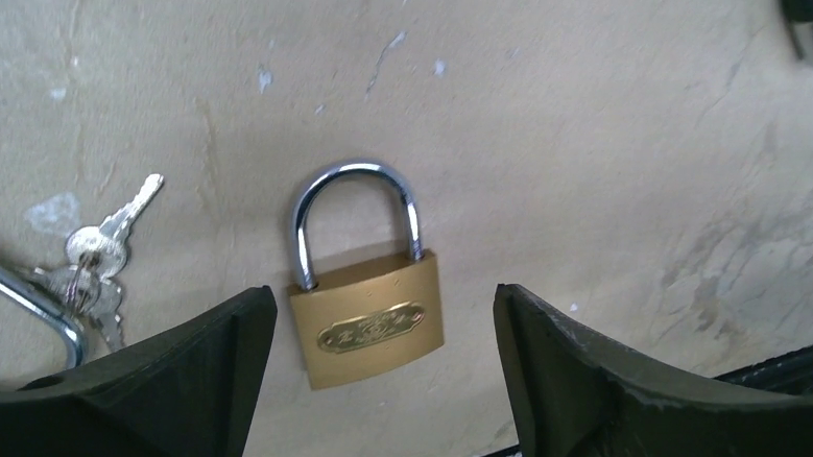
If y counts upward from the bottom of the image, does max(y of the padlock, y of the steel shackle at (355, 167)) equal the y of the padlock?
Answer: no
Suppose something hits the steel shackle on the side opposite the key at (99, 240). Does the steel shackle move right or left in the image?
Answer: left
If the steel shackle were moved to the other side of the key at (99, 240), which way would it travel in the picture, left or right?
Answer: left
